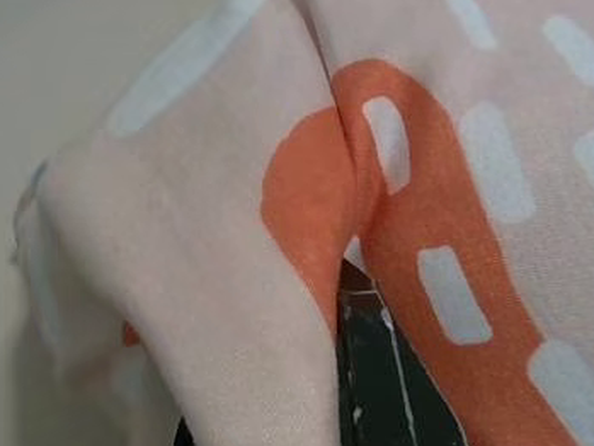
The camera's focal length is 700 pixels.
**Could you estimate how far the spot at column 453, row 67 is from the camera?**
Approx. 0.124 m

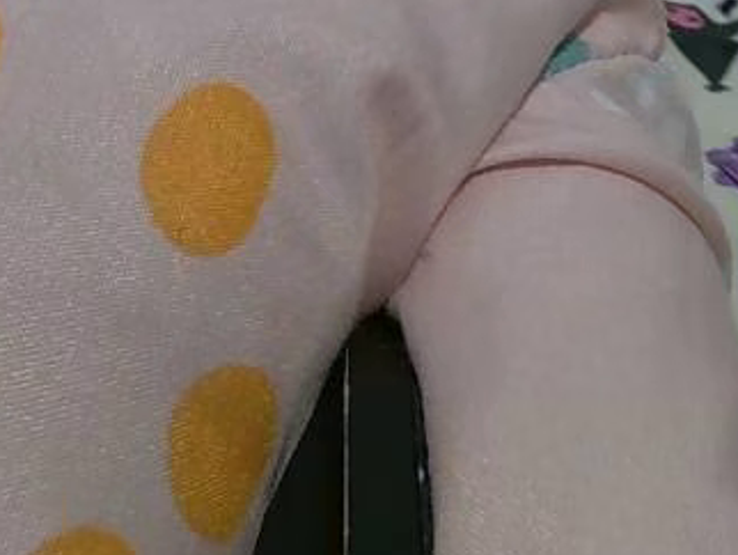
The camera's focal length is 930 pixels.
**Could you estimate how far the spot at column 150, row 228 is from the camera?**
Approx. 0.070 m

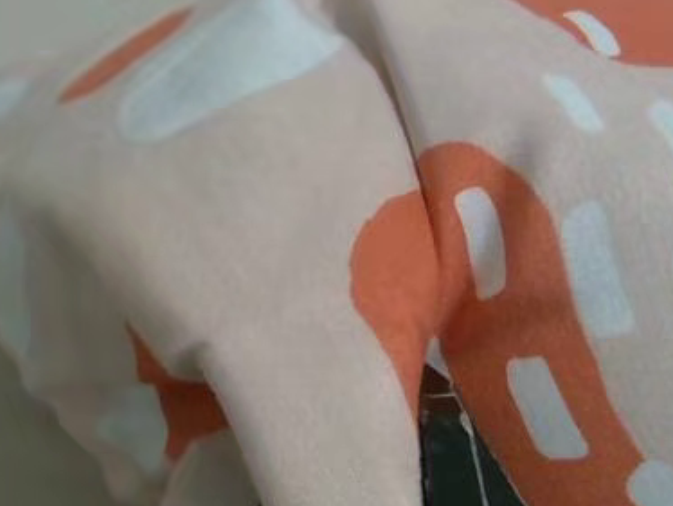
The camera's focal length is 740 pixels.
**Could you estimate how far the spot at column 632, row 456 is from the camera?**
Approx. 0.087 m

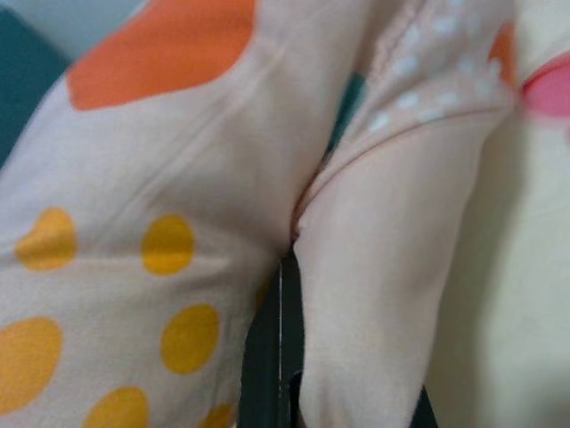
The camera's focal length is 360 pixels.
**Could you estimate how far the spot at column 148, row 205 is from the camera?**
Approx. 0.074 m

